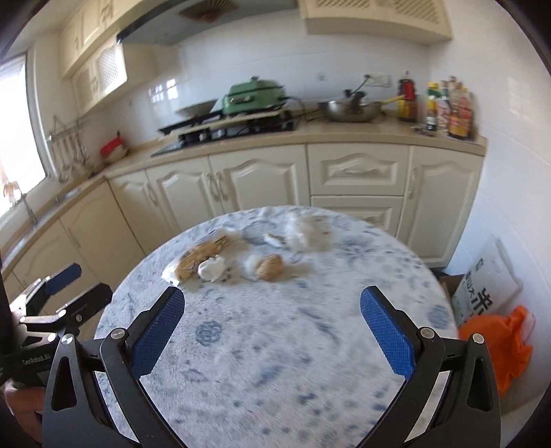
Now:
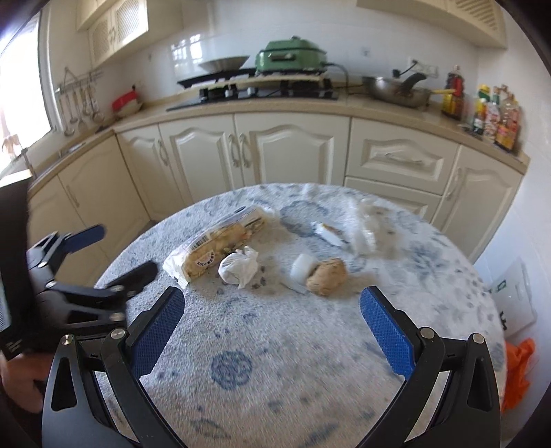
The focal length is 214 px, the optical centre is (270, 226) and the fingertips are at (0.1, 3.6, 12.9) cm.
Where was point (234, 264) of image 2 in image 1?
[206, 266]
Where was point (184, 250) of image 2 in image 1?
[175, 262]
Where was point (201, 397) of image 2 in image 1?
[188, 354]
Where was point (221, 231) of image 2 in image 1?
[199, 247]
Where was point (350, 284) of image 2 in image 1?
[289, 271]
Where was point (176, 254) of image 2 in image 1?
[170, 266]
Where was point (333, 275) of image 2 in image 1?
[272, 265]
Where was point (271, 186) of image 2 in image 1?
[237, 213]
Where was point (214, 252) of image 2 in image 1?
[196, 261]
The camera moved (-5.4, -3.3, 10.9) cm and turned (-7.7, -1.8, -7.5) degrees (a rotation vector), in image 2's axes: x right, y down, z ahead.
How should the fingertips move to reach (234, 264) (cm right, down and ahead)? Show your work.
Same point in image 1: (206, 266)
Lens distortion: small
Corrected for the turn = (206, 266) rotated by (7.7, 1.8, 7.5) degrees = (211, 229)
Disparity in y = 229 - 264 = -35 px
Pixels from centre = 229 - 226 = 3 px
Depth = (focal length · move down - pixels from centre · move ahead) / disparity = (214 · (-3.3) - 3 · 10.9) / (-35) = (-706.2 - 32.7) / (-35) = -738.9 / (-35) = 21.1 cm
Right of the camera ≈ -3.7 cm
Down from the camera ≈ 3.9 cm
Offset = (right, down, depth) - fingertips = (-3.7, 3.9, 21.1) - (0.1, 3.6, 12.9) = (-3.8, 0.3, 8.2) cm
Is that point where the fingertips would close? no
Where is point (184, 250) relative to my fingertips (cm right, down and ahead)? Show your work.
Same point in image 1: (175, 262)
Lens distortion: small
Corrected for the turn = (175, 262) rotated by (7.7, 1.8, 7.5) degrees = (182, 221)
Disparity in y = 221 - 250 = -29 px
Pixels from centre = 221 - 226 = -5 px
Depth = (focal length · move down - pixels from centre · move ahead) / disparity = (214 · (-3.3) - (-5) · 10.9) / (-29) = (-706.2 - (-54.5)) / (-29) = -651.7 / (-29) = 22.5 cm
Right of the camera ≈ -9.7 cm
Down from the camera ≈ 2.8 cm
Offset = (right, down, depth) - fingertips = (-9.7, 2.8, 22.5) - (0.1, 3.6, 12.9) = (-9.8, -0.8, 9.6) cm
Is that point where the fingertips would close? no
